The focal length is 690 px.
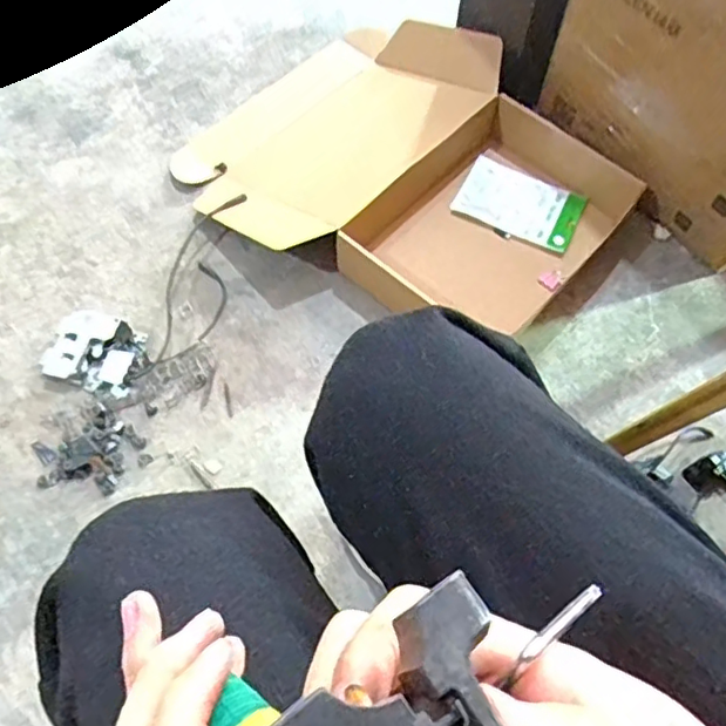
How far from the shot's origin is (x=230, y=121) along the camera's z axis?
110.8 centimetres

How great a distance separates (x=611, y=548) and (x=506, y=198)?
823mm

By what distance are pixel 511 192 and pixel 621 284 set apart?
0.215 m

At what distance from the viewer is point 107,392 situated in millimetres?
886

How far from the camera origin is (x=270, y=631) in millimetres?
303

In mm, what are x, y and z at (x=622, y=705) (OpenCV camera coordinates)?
(61, 80, 163)

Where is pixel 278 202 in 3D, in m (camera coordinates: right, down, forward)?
(-0.122, -0.232, 1.001)

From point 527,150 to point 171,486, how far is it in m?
0.722

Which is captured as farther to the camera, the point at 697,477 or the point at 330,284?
the point at 330,284

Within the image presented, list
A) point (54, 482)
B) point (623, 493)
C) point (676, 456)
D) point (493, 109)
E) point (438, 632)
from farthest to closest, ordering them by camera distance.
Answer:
point (493, 109), point (676, 456), point (54, 482), point (623, 493), point (438, 632)

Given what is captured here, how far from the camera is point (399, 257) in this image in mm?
1002

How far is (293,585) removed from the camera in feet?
1.089

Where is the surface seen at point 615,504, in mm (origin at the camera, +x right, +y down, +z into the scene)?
(119, 67, 327)

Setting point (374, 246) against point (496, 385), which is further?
point (374, 246)

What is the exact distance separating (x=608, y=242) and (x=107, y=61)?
0.877 m

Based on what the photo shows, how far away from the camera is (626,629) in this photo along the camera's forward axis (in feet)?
1.011

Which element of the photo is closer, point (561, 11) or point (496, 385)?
point (496, 385)

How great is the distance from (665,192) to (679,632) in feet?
2.723

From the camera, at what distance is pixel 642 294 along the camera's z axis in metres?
1.013

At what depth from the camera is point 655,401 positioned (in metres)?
0.946

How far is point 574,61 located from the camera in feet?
3.196

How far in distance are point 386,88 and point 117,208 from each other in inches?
18.34

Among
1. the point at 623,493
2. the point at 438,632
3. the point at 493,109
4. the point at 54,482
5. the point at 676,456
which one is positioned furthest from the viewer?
the point at 493,109
